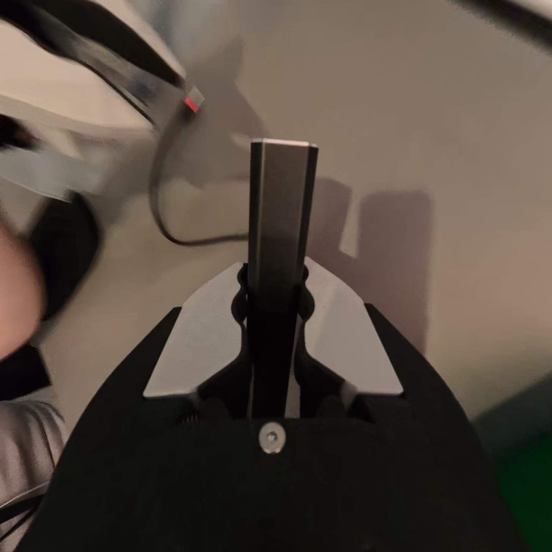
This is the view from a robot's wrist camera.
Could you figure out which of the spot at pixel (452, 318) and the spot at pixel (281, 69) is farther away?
That would be the spot at pixel (281, 69).

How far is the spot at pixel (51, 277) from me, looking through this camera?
Depth: 302 mm.

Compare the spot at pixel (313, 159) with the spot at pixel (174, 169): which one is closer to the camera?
The closer one is the spot at pixel (313, 159).

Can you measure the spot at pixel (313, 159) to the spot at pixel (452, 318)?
About 145 mm apart.

